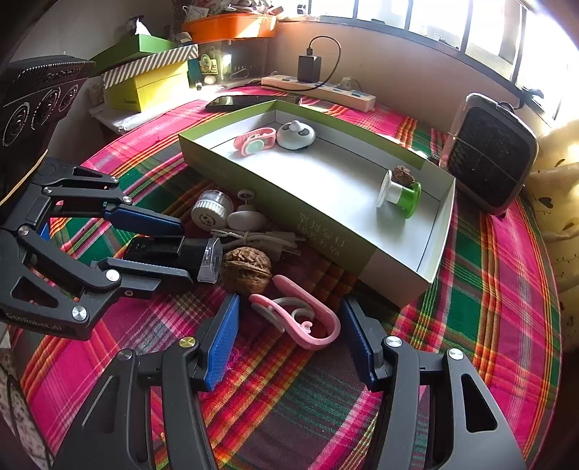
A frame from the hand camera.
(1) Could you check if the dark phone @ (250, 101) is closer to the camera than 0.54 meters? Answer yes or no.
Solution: Yes.
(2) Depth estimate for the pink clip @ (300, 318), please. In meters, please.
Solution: 0.113 meters.
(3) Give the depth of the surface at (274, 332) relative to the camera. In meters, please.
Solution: 0.117 meters.
